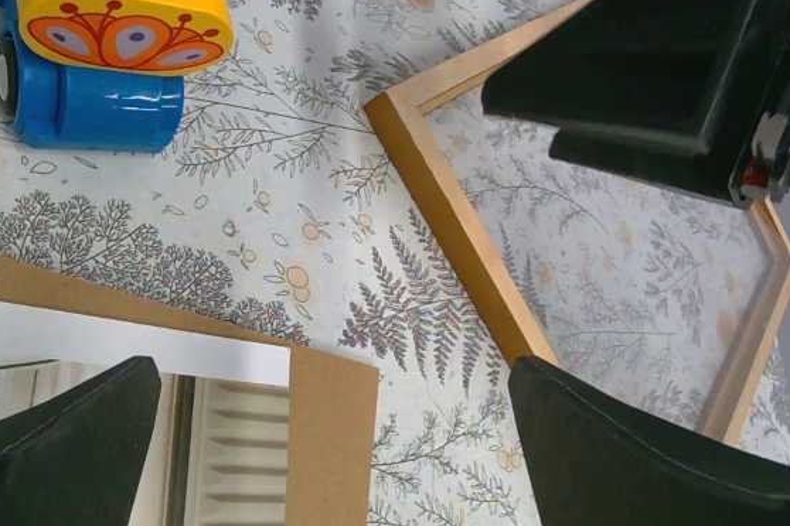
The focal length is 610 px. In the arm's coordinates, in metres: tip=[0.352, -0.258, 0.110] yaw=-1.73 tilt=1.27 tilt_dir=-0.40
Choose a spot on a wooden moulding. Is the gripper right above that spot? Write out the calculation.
Wooden moulding: pixel (398, 109)
Going straight down, the gripper lands at: (183, 401)
Offset right in the image ≈ 0.092 m
Offset up in the image ≈ 0.151 m
Image right, in the arm's axes = (cos(yaw), sin(yaw)) = (cos(-1.73), sin(-1.73)) = (-0.159, -0.987)
Image up, in the arm's axes = (-sin(yaw), cos(yaw)) = (0.987, -0.159)
Move = offset right · image right + offset up · image up = 0.092 · (-0.159, -0.987) + 0.151 · (0.987, -0.159) = (0.134, -0.115) m
Goal = tip + move = (0.352, -0.258) + (0.134, -0.115) = (0.486, -0.373) m
Length of the move = √(0.134² + (-0.115)²) = 0.177 m
Lined up (within 0.02 m)? 0.177 ≥ 0.02, so no
